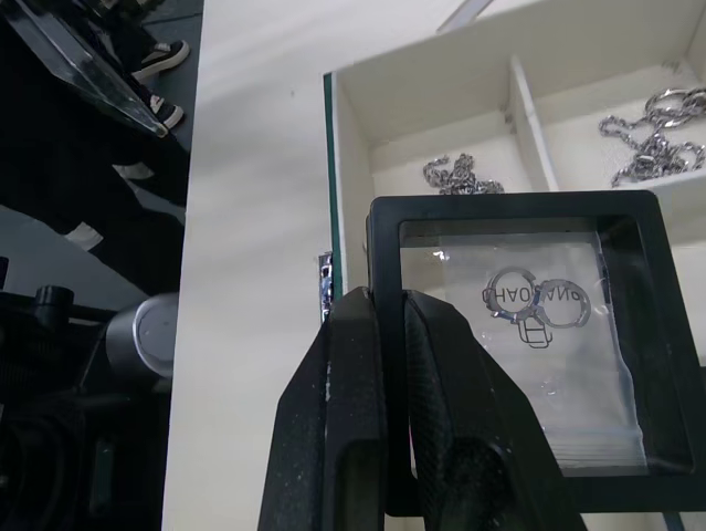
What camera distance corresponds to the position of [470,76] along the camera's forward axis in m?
0.21

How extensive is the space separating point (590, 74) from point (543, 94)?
0.074 ft

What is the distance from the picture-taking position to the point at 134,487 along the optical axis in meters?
0.33

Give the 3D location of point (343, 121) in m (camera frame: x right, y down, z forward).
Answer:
(-0.005, -0.065, 0.196)

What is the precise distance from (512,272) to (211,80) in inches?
11.97

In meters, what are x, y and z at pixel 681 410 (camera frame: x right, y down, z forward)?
(0.070, 0.031, 0.091)

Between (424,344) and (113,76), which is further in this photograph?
(113,76)

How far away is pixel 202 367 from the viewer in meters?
0.24

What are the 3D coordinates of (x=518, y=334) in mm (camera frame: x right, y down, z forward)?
(42, 18, 110)

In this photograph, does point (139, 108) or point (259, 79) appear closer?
point (139, 108)

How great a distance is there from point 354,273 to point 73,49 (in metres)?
0.12

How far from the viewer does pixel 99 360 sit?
385 mm

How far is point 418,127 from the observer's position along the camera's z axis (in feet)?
0.77

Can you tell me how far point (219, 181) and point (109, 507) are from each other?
9.80 inches

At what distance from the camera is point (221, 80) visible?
1.081 feet

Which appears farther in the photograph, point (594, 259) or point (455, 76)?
point (455, 76)

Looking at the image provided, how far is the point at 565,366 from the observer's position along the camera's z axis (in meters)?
0.11

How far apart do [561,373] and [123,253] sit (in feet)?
3.14

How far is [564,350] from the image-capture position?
0.352 ft

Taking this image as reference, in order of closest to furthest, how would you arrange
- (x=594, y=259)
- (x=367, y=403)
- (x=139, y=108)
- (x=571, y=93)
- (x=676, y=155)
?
(x=367, y=403), (x=594, y=259), (x=139, y=108), (x=676, y=155), (x=571, y=93)

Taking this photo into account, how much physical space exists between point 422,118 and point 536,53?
6.1 cm

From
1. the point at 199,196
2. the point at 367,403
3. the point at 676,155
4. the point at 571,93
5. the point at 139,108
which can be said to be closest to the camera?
the point at 367,403

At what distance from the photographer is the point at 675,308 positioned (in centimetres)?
9.9
